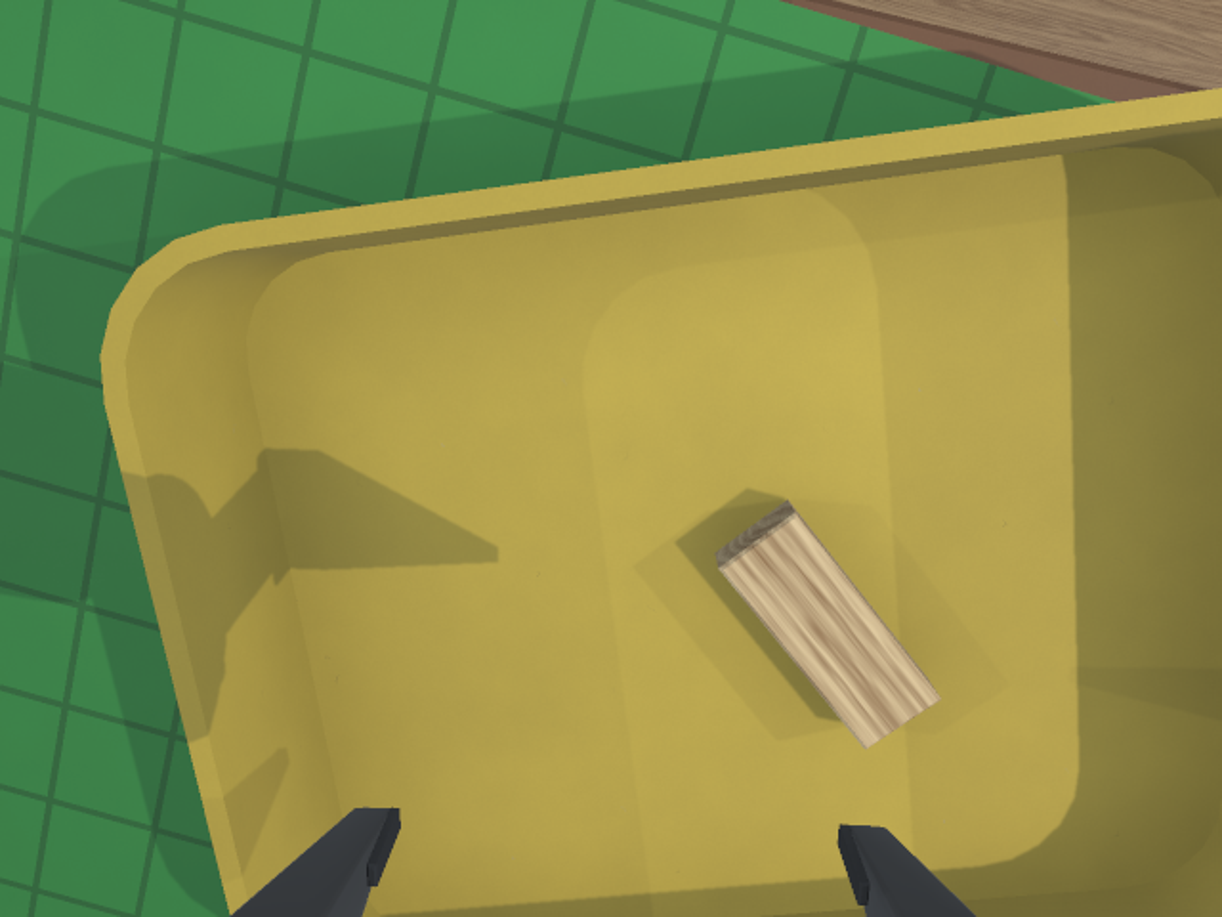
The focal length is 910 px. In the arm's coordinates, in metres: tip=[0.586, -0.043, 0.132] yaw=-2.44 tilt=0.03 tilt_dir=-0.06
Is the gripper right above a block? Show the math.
Block: pixel (825, 625)
Going straight down, the gripper lands at: (630, 613)
Offset right in the picture ≈ 0.053 m
Offset up in the picture ≈ 0.005 m
Picture right, in the arm's axes = (cos(yaw), sin(yaw)) = (cos(-2.44), sin(-2.44)) = (-0.764, -0.645)
Picture up, in the arm's axes = (-sin(yaw), cos(yaw)) = (0.645, -0.764)
Move = offset right × picture right + offset up × picture up = 0.053 × (-0.764, -0.645) + 0.005 × (0.645, -0.764) = (-0.037, -0.038) m
Target = tip + move = (0.586, -0.043) + (-0.037, -0.038) = (0.549, -0.081) m
Distance to move = √((-0.037)² + (-0.038)²) = 0.053 m
Lined up (within 0.02 m)? 0.053 ≥ 0.02, so no
